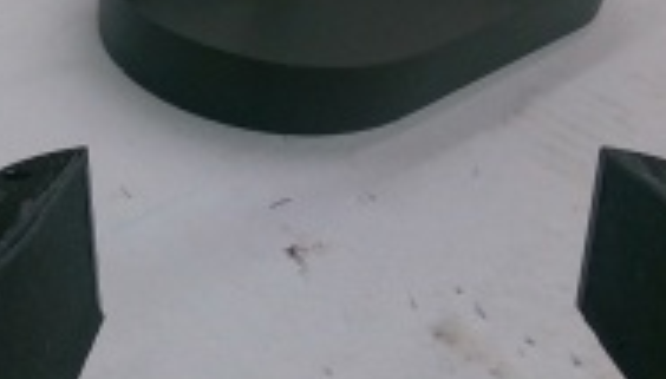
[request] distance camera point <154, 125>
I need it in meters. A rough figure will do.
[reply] 0.27 m
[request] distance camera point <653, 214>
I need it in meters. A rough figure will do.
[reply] 0.10 m
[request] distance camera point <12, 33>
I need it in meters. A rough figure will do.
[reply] 0.30 m
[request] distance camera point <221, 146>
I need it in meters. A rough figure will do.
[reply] 0.27 m
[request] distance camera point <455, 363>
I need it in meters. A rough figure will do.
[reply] 0.22 m
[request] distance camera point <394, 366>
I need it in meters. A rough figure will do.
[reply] 0.21 m
